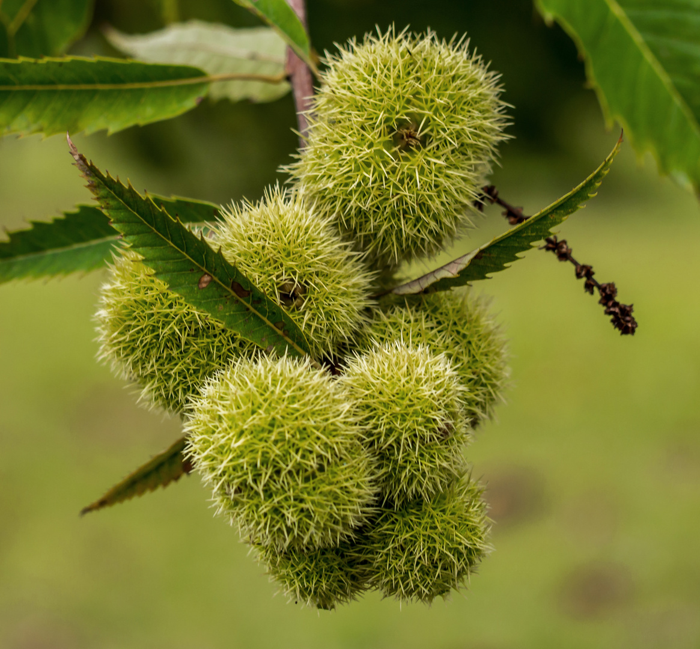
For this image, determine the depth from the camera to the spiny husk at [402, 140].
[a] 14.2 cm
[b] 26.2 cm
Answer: [b] 26.2 cm
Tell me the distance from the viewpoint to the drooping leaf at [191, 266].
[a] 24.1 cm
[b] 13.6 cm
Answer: [a] 24.1 cm
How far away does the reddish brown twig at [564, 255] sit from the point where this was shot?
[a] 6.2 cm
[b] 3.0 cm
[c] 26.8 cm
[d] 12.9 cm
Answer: [c] 26.8 cm
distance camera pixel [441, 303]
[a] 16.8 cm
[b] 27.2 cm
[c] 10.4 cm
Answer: [b] 27.2 cm
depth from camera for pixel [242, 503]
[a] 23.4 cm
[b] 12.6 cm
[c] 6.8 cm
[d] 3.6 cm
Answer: [a] 23.4 cm
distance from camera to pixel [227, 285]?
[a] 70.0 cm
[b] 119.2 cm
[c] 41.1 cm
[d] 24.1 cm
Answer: [d] 24.1 cm
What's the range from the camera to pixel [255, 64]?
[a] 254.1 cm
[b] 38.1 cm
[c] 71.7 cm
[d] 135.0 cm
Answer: [b] 38.1 cm
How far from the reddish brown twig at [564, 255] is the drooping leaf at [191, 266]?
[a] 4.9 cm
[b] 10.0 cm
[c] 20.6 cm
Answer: [b] 10.0 cm
